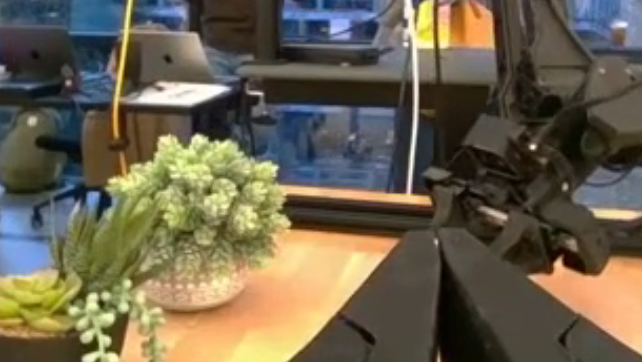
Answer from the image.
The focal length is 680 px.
Given pixel 196,346 and pixel 7,249, the farther one from the lens is pixel 7,249.
In the real scene, pixel 7,249 and pixel 83,78 are separated by 0.74 m, point to point.
Pixel 379,274 has a depth from the camera of 0.09 m.
Pixel 150,144 appears at a camera distance of 2.06 m.
